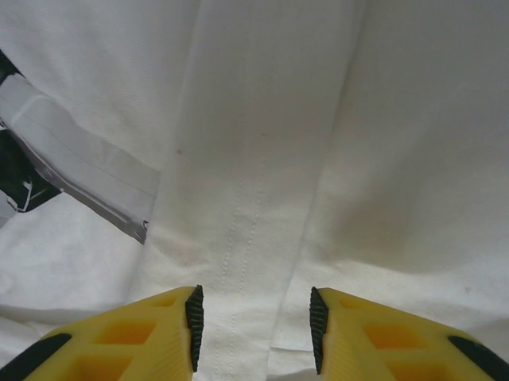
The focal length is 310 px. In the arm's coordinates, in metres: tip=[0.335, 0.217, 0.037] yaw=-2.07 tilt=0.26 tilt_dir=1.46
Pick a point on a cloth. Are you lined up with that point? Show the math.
Cloth: at (336, 162)
Spot straight below the gripper: (271, 255)
Offset right in the picture ≈ 0.017 m
Offset up in the picture ≈ 0.039 m
Picture right, in the arm's axes = (cos(yaw), sin(yaw)) = (cos(-2.07), sin(-2.07)) = (-0.479, -0.878)
Picture up, in the arm's axes = (-sin(yaw), cos(yaw)) = (0.878, -0.479)
Move = offset right × picture right + offset up × picture up = 0.017 × (-0.479, -0.878) + 0.039 × (0.878, -0.479) = (0.026, -0.034) m
New position = tip + move = (0.335, 0.217) + (0.026, -0.034) = (0.361, 0.183) m
Distance to move = √(0.026² + (-0.034)²) = 0.043 m
Lined up (within 0.02 m)? 0.043 ≥ 0.02, so no
